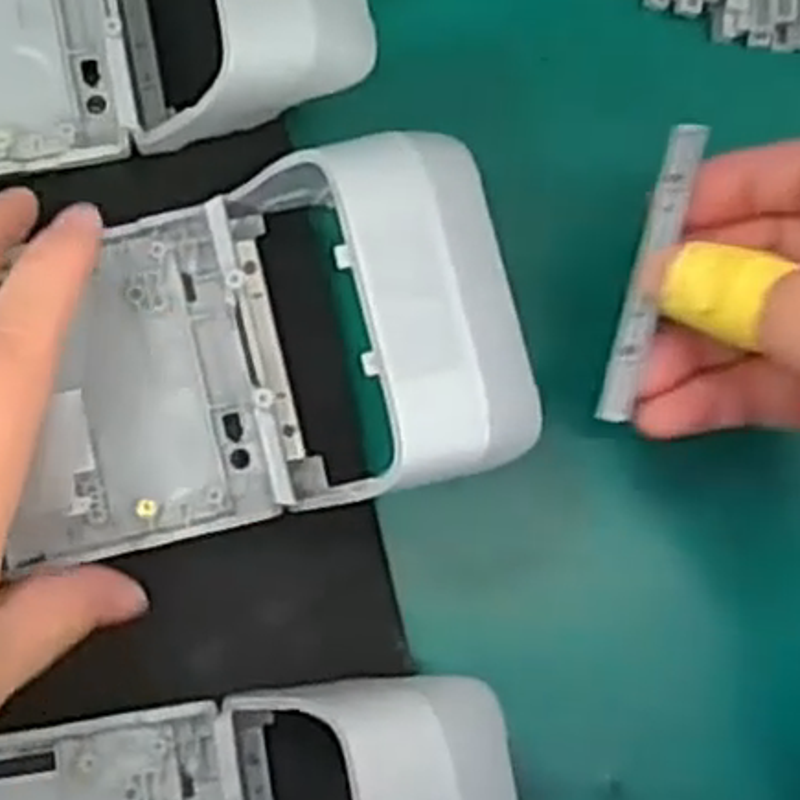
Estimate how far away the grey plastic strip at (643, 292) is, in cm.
29.8
